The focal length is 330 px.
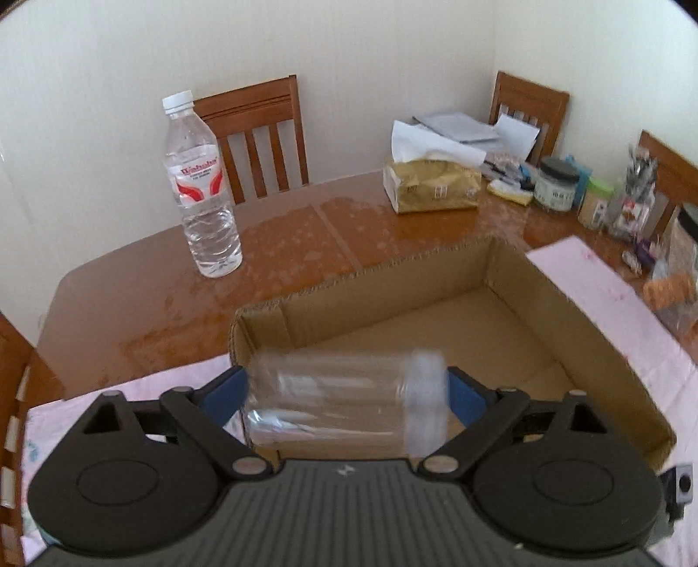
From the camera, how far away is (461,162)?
396 mm

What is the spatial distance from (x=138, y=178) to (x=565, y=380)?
3.949 ft

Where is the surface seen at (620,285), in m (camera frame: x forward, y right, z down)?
(0.312, 0.360, -0.011)

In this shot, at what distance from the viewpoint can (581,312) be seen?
20.0 cm

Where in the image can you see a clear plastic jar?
(340, 404)

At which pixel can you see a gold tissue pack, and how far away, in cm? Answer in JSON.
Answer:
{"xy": [432, 188], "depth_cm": 41.6}

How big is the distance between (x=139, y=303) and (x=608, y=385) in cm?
49.0

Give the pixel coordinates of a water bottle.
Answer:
(201, 192)

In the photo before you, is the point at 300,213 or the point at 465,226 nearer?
the point at 465,226

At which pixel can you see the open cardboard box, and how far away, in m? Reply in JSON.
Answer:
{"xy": [620, 362], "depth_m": 0.165}

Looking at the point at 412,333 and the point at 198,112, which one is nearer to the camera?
the point at 412,333

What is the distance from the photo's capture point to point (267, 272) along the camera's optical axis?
0.373 m

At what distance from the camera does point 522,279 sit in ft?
0.854

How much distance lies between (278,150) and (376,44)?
53.5cm

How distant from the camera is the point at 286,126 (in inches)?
38.24

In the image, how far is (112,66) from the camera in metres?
0.610

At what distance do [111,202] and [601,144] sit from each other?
172.9cm

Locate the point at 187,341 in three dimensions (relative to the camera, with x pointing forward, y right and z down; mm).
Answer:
(304, -163, 50)

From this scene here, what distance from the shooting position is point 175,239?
0.443 metres

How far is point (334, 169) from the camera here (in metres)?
1.184

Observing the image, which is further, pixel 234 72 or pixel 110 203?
pixel 110 203
